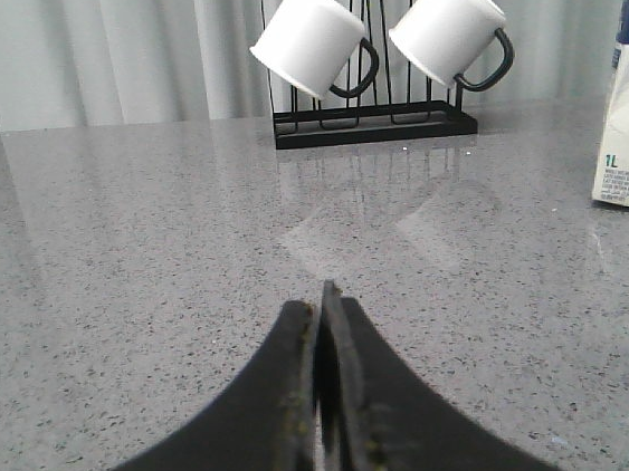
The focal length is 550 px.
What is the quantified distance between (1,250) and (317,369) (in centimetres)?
37.2

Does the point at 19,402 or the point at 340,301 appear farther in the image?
the point at 19,402

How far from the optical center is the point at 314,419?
0.278 ft

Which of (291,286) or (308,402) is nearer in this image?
(308,402)

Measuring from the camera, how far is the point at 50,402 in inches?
9.71

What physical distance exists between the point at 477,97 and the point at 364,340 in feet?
2.489

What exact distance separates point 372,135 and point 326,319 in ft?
1.670

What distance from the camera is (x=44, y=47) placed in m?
0.726

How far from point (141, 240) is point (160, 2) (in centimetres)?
45.1

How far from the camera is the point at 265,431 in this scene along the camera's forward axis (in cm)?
6.9

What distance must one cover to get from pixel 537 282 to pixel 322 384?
0.236 meters

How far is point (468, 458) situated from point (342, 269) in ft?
0.901

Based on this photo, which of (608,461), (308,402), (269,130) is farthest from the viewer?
(269,130)

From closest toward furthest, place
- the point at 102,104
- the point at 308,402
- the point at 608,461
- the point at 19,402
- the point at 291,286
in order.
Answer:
the point at 308,402 → the point at 608,461 → the point at 19,402 → the point at 291,286 → the point at 102,104

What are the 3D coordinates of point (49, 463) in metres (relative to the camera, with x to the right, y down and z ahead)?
(-0.100, 0.087, 0.214)

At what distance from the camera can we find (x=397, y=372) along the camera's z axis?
0.087m

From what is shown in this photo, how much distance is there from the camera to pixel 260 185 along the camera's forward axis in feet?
1.622

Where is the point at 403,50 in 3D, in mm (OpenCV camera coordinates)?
(91, -189, 552)

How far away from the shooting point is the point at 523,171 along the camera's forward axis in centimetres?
48.7

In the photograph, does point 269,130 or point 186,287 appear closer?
point 186,287

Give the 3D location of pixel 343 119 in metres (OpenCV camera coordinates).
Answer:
(0.038, -0.150, 0.702)

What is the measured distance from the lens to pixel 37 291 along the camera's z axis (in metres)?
0.340

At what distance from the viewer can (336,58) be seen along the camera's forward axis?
21.18 inches
